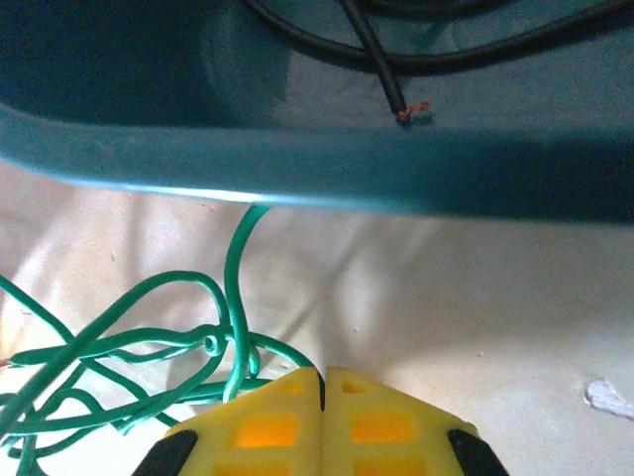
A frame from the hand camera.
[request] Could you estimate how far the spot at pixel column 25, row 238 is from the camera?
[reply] 6 inches.
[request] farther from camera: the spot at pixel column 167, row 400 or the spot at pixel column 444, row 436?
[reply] The spot at pixel column 167, row 400.
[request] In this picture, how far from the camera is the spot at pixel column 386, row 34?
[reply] 4 inches.
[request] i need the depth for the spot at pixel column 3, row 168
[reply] 6 inches.
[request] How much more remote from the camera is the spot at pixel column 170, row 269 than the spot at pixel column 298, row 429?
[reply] 2 inches.
